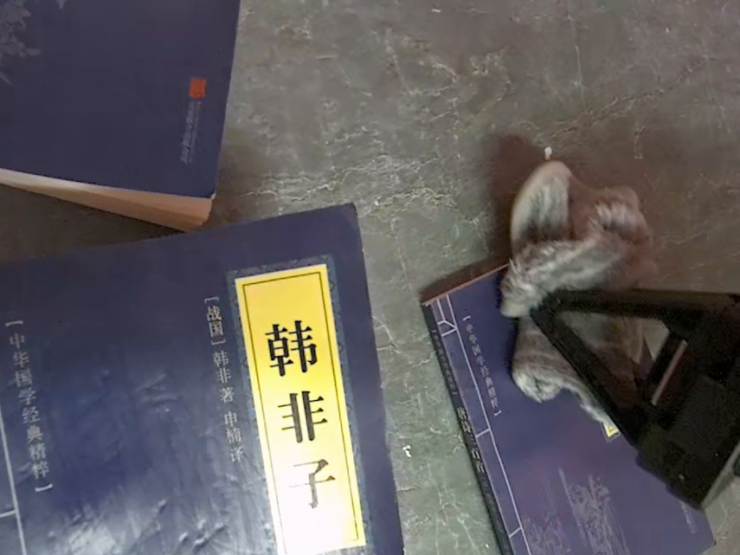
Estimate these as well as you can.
Input: What's the depth of point [425, 513] in this frame in inches? Reply in plain English.
Output: About 11.0 in from the camera.
Input: How far does the camera sit from point [58, 157] in inches? Reply in plain English.
Output: That's 7.4 in.
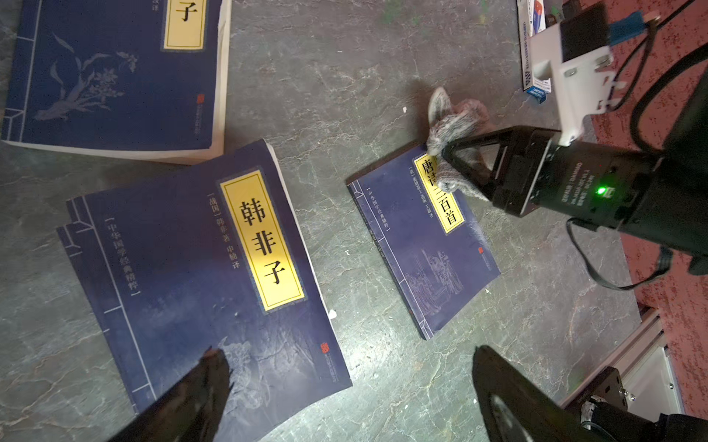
Input: What's the depth of point [242, 329] in this frame in inches? Reply in plain English.
Output: About 6.6 in from the camera.
Input: How far does the camera sit from point [89, 155] in inches? Reply in plain English.
Output: That's 7.3 in.
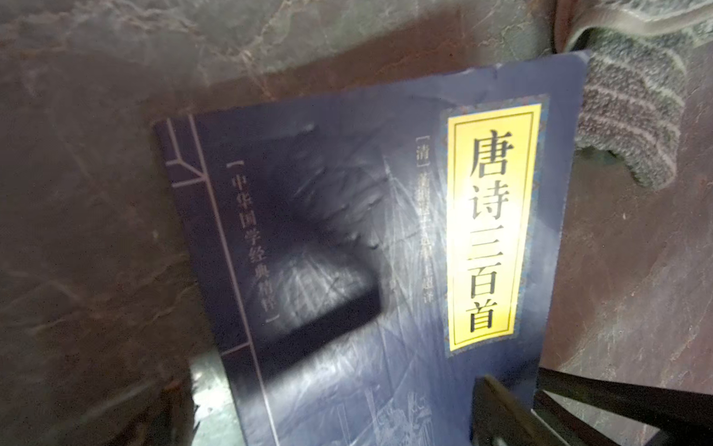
Input: What's the depth of point [483, 128] in this frame in inches? Reply in plain English.
Output: About 4.1 in from the camera.
Input: How far does the camera sit from point [447, 307] in inches? Reply in plain English.
Output: That's 5.0 in.
